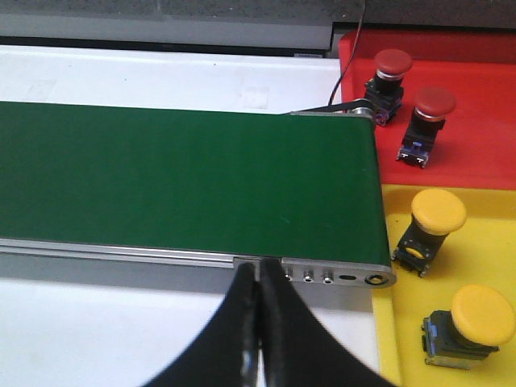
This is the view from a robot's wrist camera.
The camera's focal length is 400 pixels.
To end up at the red tray at (470,64), does the yellow button at (482,314) have to move farther from the camera or closer to it? farther
In the image, does the red button at (393,60) appear up or down from the yellow tray at (477,254)? up
left or right: which way should the red tray at (470,64) move to be centred horizontally in the shot? left
Quick one: the red button at (393,60) narrower than 5 centimeters? yes
Does the red button at (393,60) have to move farther from or closer to the camera to get to the yellow button at (482,314)? closer
Looking at the yellow tray at (477,254), would the red tray at (470,64) have to come closer to the camera or go farther from it to end up there? closer
